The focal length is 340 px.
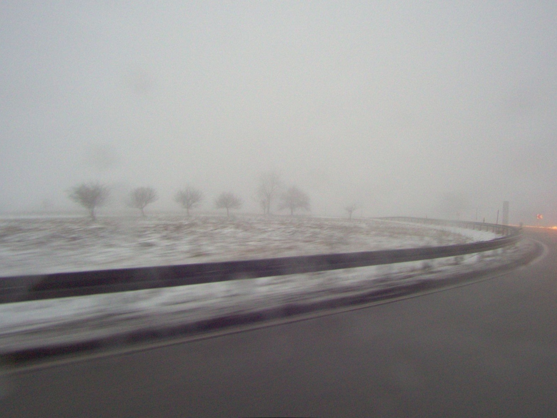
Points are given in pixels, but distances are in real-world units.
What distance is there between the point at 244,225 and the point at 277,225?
3338 mm

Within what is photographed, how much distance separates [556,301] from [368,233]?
55.1 ft

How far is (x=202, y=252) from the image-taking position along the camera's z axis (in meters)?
11.6

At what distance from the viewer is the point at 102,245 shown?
13.7m

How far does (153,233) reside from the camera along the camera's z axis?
19558 millimetres

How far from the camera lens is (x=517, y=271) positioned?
9415 mm

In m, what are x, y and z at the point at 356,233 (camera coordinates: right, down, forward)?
(4.81, 1.45, 21.06)

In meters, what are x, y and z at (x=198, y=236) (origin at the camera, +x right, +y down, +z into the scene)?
(-4.13, 1.39, 17.83)

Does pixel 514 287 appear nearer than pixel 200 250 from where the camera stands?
Yes

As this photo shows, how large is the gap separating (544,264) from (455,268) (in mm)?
3965

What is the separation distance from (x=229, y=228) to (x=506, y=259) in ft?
59.5

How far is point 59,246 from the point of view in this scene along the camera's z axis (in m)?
13.3

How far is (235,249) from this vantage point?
12.7 m

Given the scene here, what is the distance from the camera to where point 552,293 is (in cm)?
677

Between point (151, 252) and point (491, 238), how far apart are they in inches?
510

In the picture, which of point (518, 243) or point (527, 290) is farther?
point (518, 243)

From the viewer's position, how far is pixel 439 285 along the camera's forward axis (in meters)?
7.49

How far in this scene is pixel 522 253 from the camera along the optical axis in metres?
13.5

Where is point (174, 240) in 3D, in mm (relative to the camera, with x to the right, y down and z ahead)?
(-4964, 1465, 16468)

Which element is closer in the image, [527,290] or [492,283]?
[527,290]

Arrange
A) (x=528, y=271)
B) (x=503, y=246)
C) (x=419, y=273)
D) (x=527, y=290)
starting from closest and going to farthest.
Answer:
(x=527, y=290), (x=419, y=273), (x=528, y=271), (x=503, y=246)

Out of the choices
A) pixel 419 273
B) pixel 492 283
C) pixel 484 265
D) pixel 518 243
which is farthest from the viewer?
pixel 518 243

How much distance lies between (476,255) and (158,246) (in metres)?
12.4
